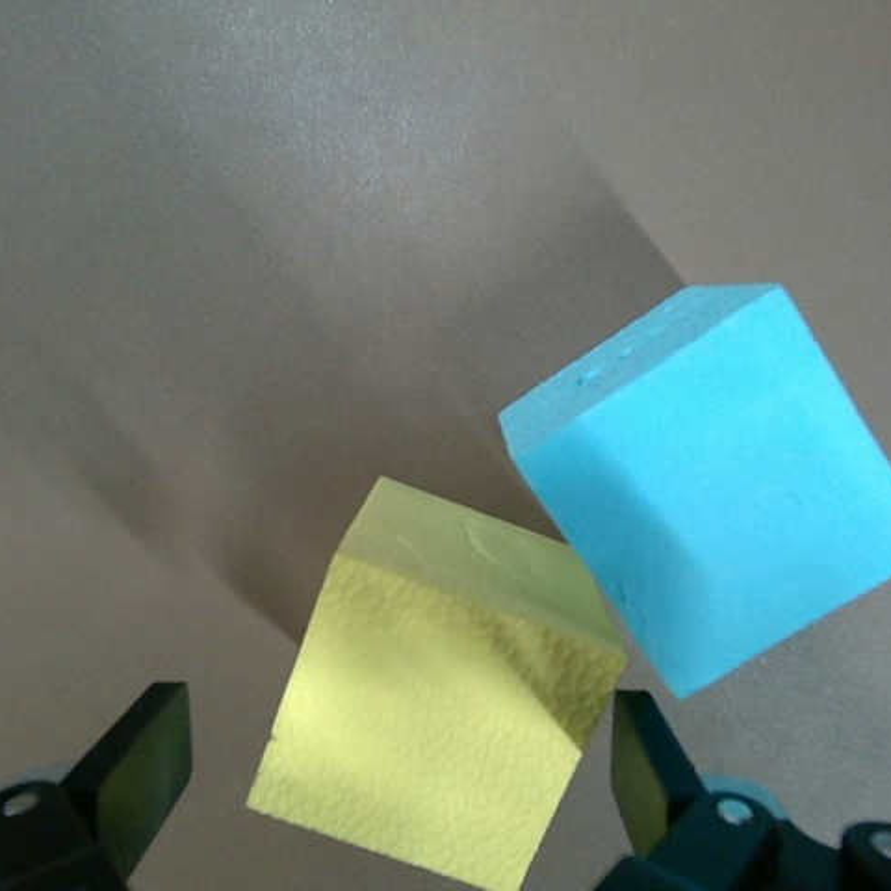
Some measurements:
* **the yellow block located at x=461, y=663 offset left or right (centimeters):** 1.3 right
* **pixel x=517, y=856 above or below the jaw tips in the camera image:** below
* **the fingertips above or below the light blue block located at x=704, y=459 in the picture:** below
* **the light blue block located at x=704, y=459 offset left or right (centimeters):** 5.7 right
